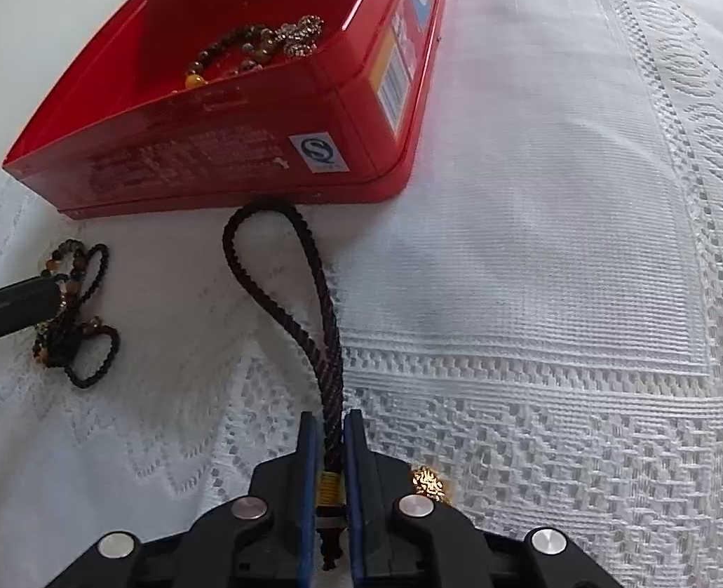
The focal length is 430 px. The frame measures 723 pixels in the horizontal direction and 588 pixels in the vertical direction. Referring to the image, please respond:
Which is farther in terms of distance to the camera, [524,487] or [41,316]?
[41,316]

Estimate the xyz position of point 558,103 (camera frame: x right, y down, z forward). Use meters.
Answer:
(0.081, -0.078, 0.151)

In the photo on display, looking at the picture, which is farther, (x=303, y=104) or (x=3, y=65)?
(x=3, y=65)

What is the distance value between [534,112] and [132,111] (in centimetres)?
15.5

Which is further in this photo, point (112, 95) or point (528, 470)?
point (112, 95)

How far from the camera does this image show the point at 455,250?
14.1 centimetres

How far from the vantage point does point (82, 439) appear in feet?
0.54

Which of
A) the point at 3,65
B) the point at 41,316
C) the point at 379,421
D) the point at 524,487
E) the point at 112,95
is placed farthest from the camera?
the point at 3,65

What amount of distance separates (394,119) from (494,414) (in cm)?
10.1

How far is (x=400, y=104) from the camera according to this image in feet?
0.48

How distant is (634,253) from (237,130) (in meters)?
0.14

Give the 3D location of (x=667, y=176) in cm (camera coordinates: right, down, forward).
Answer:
(11.2, -4.3, 12.3)

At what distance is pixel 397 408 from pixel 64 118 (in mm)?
297

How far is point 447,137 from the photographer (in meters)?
0.16

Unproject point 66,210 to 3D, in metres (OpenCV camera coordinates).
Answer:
(-0.195, -0.059, 0.235)

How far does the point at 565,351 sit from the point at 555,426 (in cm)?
2.2

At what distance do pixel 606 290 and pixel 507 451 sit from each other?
57 millimetres

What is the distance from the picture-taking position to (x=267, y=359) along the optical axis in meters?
0.15

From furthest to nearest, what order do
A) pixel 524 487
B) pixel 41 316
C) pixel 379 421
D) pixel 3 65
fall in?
pixel 3 65
pixel 41 316
pixel 379 421
pixel 524 487

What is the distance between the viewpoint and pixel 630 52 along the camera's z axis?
0.493 ft

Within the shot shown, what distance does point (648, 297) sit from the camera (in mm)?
111

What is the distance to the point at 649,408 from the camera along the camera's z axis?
99mm

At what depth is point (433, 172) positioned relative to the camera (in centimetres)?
15.7
